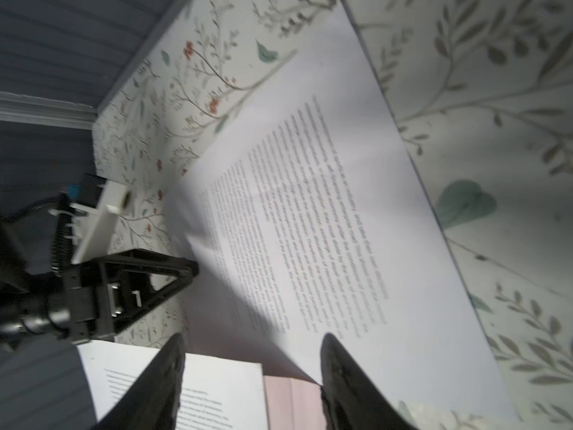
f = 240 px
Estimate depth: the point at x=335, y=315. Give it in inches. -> around 6.6 in
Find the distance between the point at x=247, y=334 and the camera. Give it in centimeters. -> around 23.2 cm
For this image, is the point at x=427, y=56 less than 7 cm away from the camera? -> nope
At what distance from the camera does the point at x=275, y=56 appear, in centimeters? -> around 17.6 cm
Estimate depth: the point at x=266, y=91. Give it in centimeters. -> around 18.4 cm
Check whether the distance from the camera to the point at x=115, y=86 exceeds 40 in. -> nope
